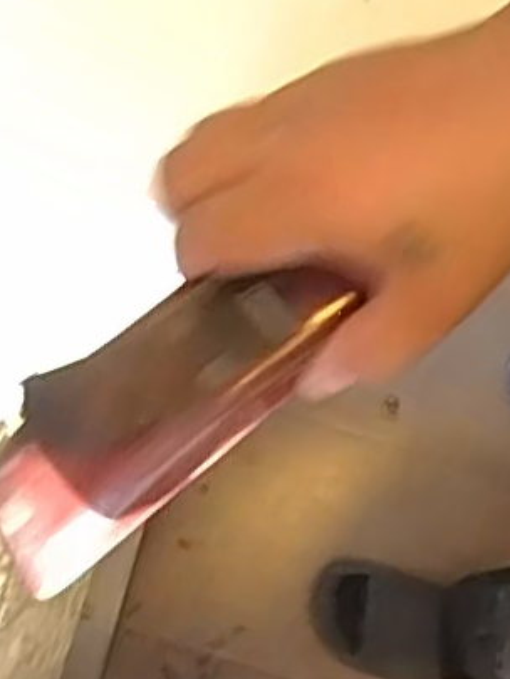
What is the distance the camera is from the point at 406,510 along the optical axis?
1410 millimetres

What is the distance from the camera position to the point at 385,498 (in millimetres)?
1410

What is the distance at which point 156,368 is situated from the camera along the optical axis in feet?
1.089

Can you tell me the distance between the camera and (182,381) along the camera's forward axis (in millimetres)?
335

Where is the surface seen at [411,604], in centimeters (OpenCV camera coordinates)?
(18.4, 30.6, 124.7)

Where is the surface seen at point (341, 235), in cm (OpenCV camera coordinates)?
(2.6, -3.2, 30.2)

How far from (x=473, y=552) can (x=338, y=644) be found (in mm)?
263

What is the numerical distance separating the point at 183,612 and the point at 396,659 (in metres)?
0.268

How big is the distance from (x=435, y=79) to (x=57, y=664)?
0.487 metres

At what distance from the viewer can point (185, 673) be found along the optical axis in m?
1.293

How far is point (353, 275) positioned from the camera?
1.022ft

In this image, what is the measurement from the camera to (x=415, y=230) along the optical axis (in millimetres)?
297

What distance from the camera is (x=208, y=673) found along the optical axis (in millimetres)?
1270

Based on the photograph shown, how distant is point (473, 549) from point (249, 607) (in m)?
0.314

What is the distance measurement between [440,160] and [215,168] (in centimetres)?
7.1

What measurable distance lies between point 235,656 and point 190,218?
1.023 metres

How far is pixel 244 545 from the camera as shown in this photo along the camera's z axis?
1.369 m

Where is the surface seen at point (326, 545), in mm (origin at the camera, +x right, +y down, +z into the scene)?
(93, 267, 1388)
